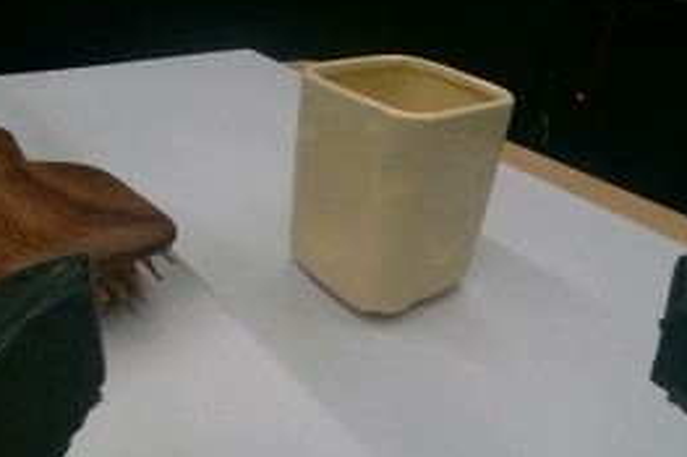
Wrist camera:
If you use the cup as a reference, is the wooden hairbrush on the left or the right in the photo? left
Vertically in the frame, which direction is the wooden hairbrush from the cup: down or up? down
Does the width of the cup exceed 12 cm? No
